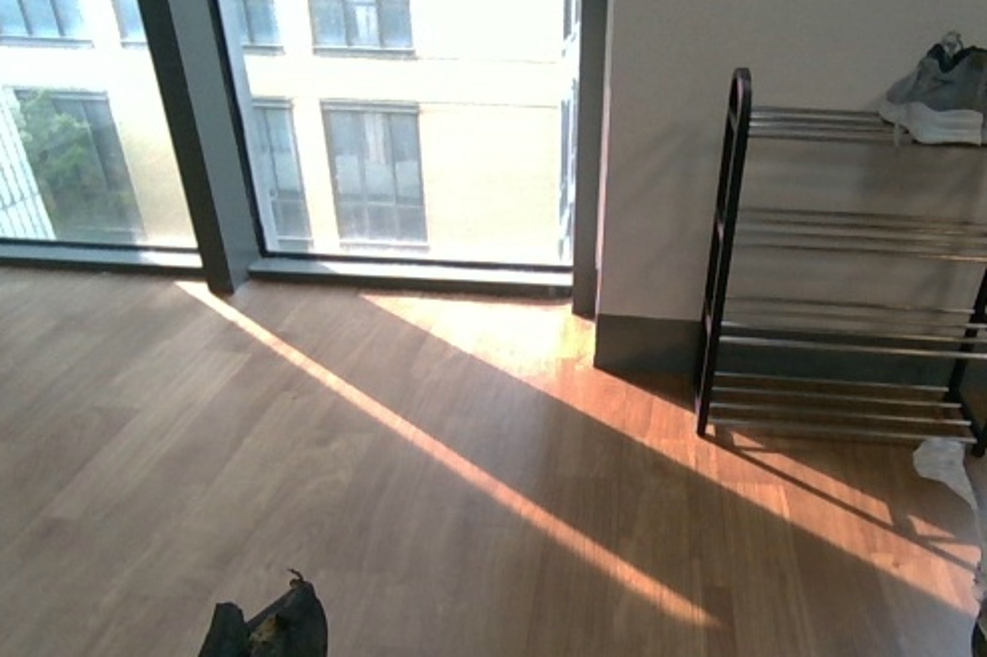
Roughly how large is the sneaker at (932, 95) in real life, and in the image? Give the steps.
Actual span ~ 13.8 cm
Edge pixels: (929, 143), (937, 42)
Apparent span = sqrt((937 - 929)**2 + (143 - 42)**2) = 101 px
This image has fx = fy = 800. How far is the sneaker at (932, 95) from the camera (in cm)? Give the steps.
Depth = focal length * actual span / apparent span = 800 * 13.8 / 101 = 109.3 cm
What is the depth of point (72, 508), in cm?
112.0
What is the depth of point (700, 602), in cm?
96.9
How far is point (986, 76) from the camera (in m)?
1.041
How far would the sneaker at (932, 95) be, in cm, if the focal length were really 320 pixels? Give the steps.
Depth = focal length * actual span / apparent span = 320 * 13.8 / 101 = 43.7 cm
